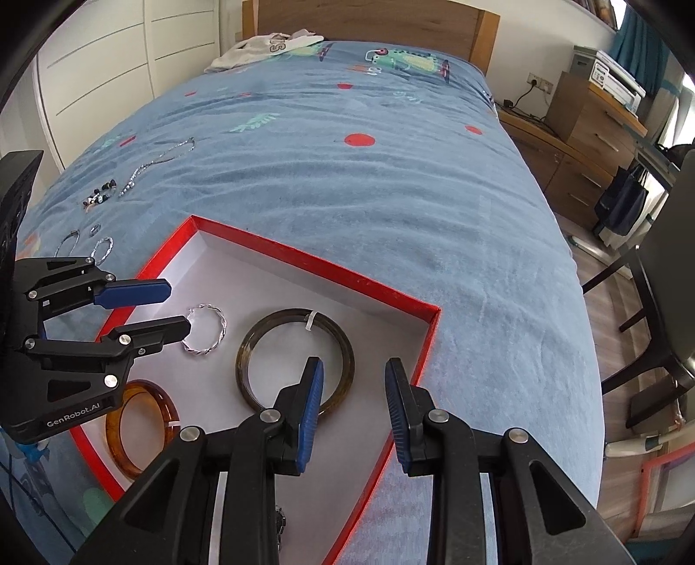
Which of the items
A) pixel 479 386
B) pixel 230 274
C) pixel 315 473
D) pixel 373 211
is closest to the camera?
pixel 315 473

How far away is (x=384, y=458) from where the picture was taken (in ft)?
0.34

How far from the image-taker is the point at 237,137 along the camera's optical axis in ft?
1.09

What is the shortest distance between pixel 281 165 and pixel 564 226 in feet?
5.08

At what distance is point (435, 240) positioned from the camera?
22.3cm

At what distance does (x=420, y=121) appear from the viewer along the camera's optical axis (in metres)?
0.42

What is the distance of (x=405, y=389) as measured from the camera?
0.09 metres

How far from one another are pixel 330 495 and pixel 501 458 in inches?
4.03

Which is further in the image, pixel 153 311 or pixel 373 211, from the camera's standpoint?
pixel 373 211

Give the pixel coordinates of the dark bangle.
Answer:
[252, 343]

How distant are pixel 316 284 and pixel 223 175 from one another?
8.35 inches

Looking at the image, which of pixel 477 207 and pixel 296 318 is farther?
pixel 477 207

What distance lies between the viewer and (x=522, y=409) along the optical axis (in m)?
0.15

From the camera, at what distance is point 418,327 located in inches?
6.24

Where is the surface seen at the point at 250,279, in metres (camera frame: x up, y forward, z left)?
(0.013, 0.191, 0.078)

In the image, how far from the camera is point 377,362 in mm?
159

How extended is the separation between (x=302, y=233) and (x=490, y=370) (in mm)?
184

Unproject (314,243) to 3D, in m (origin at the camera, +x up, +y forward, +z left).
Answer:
(0.044, 0.217, 0.033)
